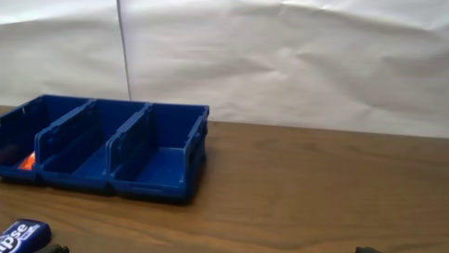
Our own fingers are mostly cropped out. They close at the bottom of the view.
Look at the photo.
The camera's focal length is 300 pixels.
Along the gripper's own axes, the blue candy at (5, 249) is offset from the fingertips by 0.201 m left, 0.139 m down and 0.130 m forward.
